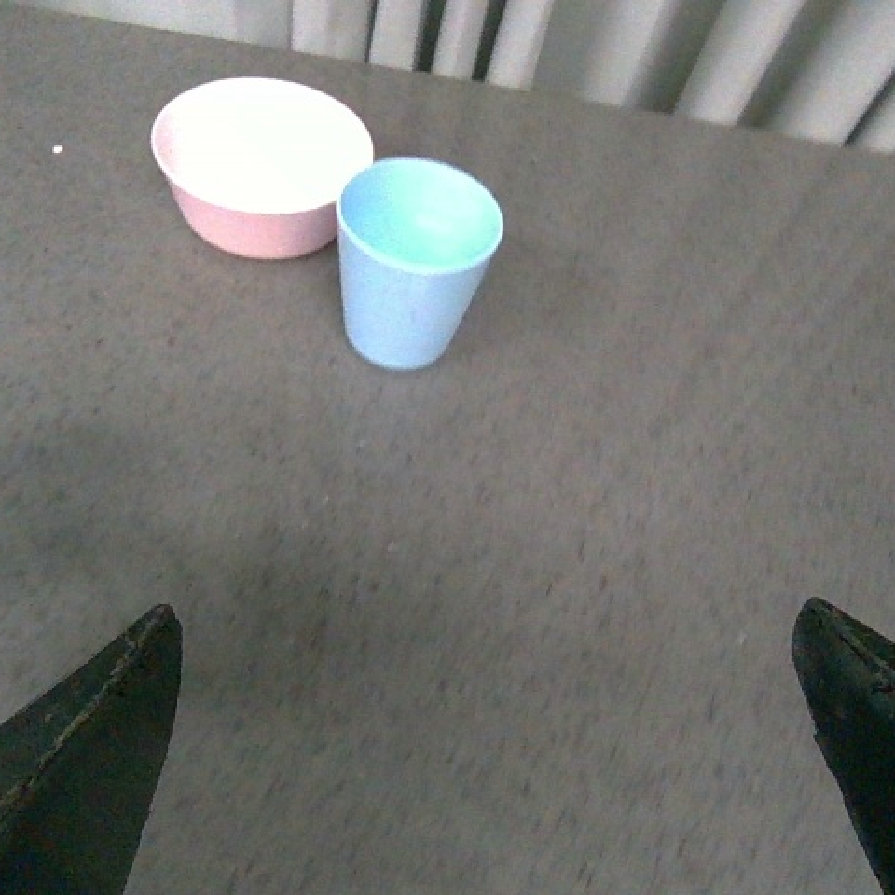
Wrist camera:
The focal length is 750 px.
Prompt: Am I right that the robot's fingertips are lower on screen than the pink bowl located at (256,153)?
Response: yep

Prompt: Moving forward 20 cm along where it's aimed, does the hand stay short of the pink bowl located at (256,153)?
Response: yep

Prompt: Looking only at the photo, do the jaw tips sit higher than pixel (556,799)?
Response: yep

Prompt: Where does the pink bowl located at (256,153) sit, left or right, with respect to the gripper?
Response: left

